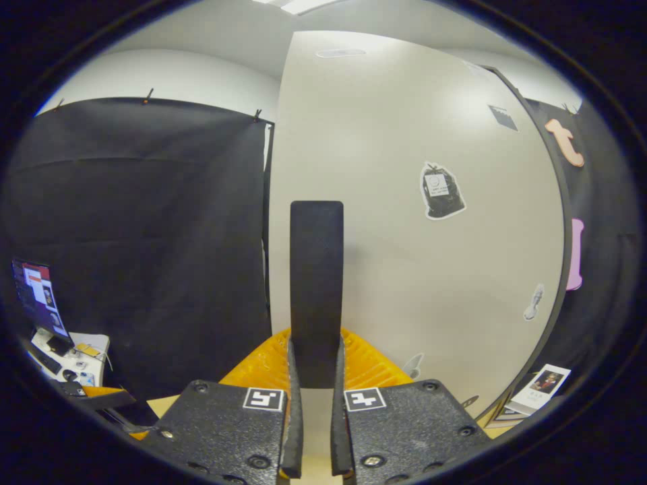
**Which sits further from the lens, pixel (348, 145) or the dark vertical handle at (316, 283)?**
Pixel (348, 145).

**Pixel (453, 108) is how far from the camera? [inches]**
6.1in.

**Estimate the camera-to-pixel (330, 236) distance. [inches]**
4.9in.

